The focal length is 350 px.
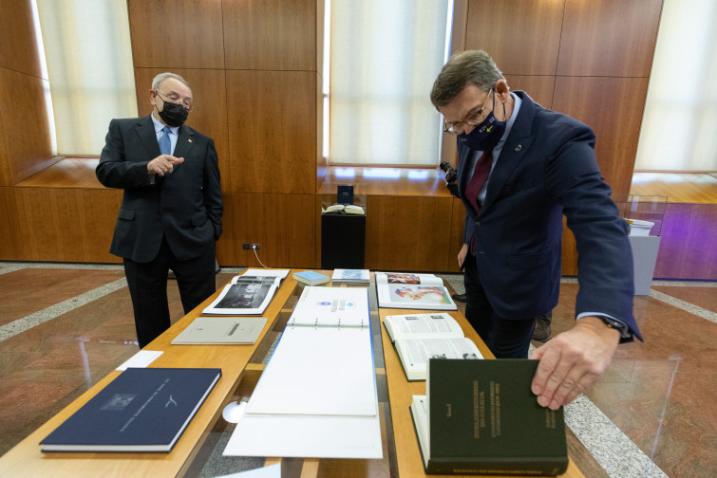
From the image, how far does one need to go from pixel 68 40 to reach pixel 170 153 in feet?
13.5

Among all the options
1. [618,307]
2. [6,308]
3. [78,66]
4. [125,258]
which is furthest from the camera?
[78,66]

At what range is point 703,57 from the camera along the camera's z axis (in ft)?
14.2

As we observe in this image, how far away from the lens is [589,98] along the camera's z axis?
3.72 metres

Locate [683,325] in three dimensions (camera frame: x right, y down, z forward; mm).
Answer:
(2658, 711, 2854)

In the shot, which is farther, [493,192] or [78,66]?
[78,66]

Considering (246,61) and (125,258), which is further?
(246,61)

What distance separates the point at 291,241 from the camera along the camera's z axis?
395 centimetres

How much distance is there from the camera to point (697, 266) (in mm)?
4047

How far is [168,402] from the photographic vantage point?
0.74 meters

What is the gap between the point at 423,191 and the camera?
4.02 m

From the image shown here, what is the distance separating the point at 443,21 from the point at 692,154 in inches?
146

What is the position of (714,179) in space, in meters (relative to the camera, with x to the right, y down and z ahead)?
(4.62, -0.77, 4.53)

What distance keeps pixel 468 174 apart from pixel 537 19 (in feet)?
10.8

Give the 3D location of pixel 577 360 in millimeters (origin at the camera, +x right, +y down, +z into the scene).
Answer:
(363, 202, 576)

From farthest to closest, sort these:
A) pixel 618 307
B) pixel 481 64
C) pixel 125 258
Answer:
pixel 125 258 → pixel 481 64 → pixel 618 307

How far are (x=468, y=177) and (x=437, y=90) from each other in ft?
1.36

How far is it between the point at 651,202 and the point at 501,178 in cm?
360

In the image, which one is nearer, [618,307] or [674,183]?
[618,307]

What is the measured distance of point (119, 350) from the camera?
7.32 ft

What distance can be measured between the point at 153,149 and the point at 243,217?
221 centimetres

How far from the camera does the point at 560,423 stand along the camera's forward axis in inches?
23.1

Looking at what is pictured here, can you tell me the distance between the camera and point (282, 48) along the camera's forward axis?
11.6 feet
